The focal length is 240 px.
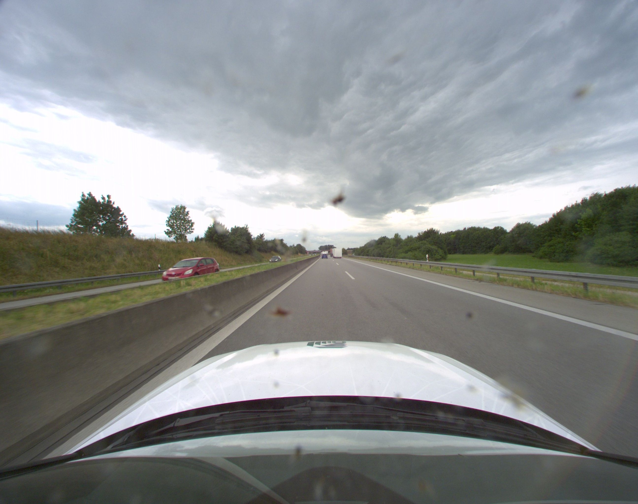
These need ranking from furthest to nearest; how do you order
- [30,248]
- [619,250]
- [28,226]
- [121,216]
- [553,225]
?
[553,225], [619,250], [121,216], [28,226], [30,248]

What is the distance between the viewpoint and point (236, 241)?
60.5 meters

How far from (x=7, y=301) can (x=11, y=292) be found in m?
4.63

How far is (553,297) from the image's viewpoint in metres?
7.53

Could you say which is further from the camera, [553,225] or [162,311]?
[553,225]

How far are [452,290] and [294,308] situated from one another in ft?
21.0

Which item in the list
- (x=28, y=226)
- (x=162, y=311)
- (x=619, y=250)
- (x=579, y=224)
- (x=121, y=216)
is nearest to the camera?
(x=162, y=311)

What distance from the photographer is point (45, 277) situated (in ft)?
54.8

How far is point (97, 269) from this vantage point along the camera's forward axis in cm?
2133

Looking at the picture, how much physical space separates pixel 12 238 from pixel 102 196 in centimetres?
1350

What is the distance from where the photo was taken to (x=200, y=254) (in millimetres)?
43130

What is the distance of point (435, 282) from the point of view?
453 inches

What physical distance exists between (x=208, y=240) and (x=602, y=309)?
181 ft

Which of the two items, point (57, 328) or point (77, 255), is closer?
point (57, 328)

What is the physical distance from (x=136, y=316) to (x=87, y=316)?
0.50 m

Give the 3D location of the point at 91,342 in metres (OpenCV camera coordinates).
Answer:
(-2.59, 1.02, 2.67)

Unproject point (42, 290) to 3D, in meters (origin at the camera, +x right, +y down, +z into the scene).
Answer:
(-18.63, 2.63, 15.82)

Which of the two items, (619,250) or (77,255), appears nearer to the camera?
(77,255)

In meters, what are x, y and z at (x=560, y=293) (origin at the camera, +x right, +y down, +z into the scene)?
(7.98, 1.44, 8.04)

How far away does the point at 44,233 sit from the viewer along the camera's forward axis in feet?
72.8

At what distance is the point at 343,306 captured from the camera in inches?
266

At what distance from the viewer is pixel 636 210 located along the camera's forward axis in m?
36.1

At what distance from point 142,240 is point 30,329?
38751mm
